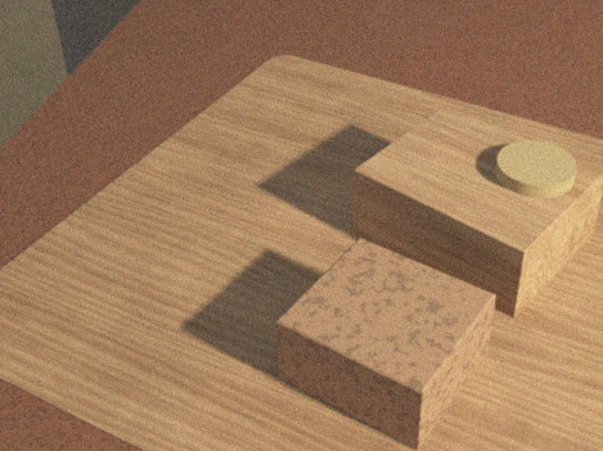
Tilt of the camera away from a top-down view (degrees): 51 deg
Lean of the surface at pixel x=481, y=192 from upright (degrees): 90 deg
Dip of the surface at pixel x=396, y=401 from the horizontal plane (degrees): 90 deg
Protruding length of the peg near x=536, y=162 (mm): 7 millimeters
